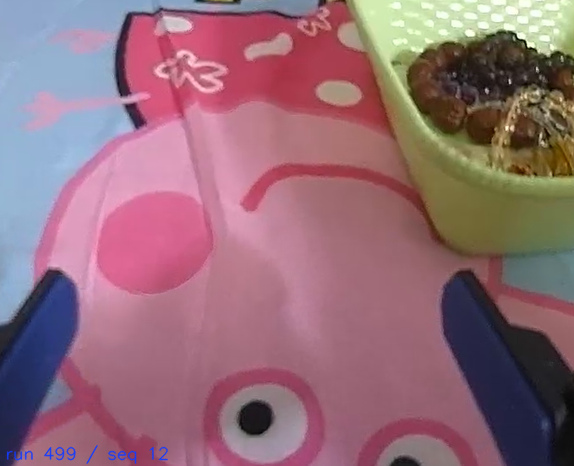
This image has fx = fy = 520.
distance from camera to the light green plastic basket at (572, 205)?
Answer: 15cm.
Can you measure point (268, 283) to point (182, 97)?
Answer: 12cm.
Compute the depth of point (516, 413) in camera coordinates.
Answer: 8cm.
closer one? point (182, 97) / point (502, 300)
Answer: Point (502, 300).
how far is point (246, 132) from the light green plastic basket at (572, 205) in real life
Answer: 14cm.
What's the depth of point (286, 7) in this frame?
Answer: 33cm.
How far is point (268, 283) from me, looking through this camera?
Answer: 18cm.
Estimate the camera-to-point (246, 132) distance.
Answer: 23cm.
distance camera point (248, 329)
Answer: 16cm.
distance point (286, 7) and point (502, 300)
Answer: 25cm.
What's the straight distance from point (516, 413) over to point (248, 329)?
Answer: 10cm.
